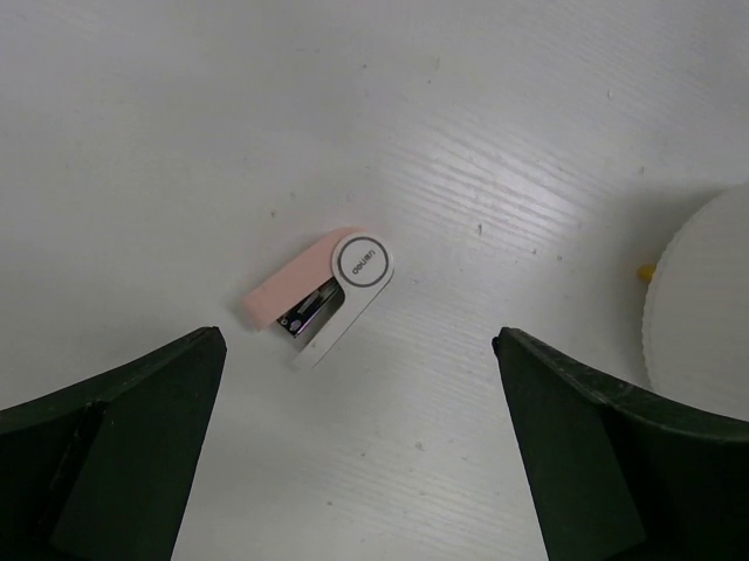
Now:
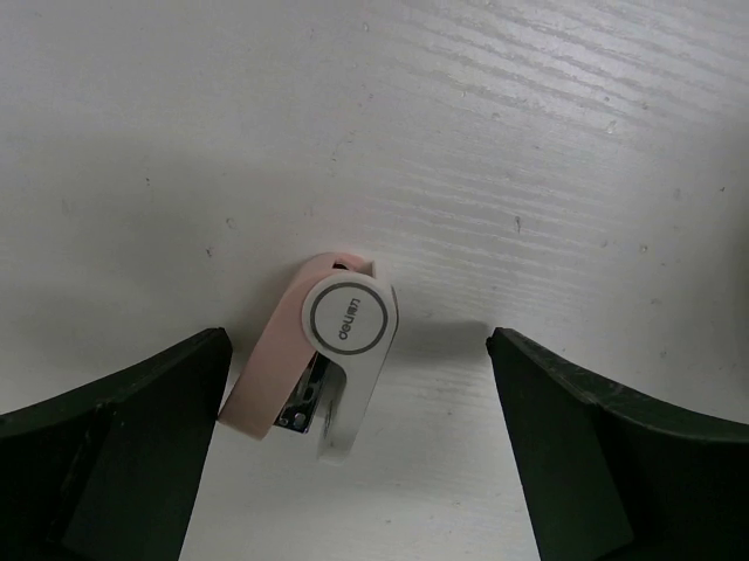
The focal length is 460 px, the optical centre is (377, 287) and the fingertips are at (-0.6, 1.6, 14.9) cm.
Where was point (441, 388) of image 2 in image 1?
[407, 328]
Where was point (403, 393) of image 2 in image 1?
[378, 325]
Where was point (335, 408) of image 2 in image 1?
[323, 325]
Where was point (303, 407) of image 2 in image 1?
[302, 316]
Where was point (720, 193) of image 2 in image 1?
[606, 229]
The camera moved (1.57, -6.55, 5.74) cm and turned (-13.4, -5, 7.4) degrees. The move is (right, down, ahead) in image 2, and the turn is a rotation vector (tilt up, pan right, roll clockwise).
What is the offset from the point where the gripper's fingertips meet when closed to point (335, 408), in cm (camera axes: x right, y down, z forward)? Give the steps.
In image 1: (323, 325)
Lens distortion: small
Corrected for the turn = (323, 325) rotated by (13.4, 5, -7.4) degrees = (362, 221)
Disparity in y = 221 - 408 = -187 px
Pixels from centre = 221 - 287 = -66 px
Depth = (focal length * move down - pixels from centre * move ahead) / disparity = (460 * (-6.55) - (-66) * 5.74) / (-187) = (-3013 - (-378.84)) / (-187) = -2634.16 / (-187) = 14.1 cm
Right of the camera = (x - centre x) * depth / focal length = (335 - 377) * 14.1 / 460 = -1.3 cm
Down from the camera = (y - centre y) * depth / focal length = (408 - 287) * 14.1 / 460 = 3.7 cm
Offset = (right, down, depth) - fingertips = (-1.3, 3.7, 14.1) - (-0.6, 1.6, 14.9) = (-0.7, 2.1, -0.8) cm
Would the fingertips close on that exact spot? yes
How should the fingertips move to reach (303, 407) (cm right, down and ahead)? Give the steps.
In image 1: (302, 316)
Lens distortion: small
Corrected for the turn = (302, 316) rotated by (13.4, 5, -7.4) degrees = (340, 215)
Disparity in y = 215 - 407 = -192 px
Pixels from centre = 215 - 287 = -72 px
Depth = (focal length * move down - pixels from centre * move ahead) / disparity = (460 * (-6.55) - (-72) * 5.74) / (-192) = (-3013 - (-413.28)) / (-192) = -2599.72 / (-192) = 13.5 cm
Right of the camera = (x - centre x) * depth / focal length = (303 - 377) * 13.5 / 460 = -2.2 cm
Down from the camera = (y - centre y) * depth / focal length = (407 - 287) * 13.5 / 460 = 3.5 cm
Offset = (right, down, depth) - fingertips = (-2.2, 3.5, 13.5) - (-0.6, 1.6, 14.9) = (-1.6, 1.9, -1.4) cm
Would the fingertips close on that exact spot? yes
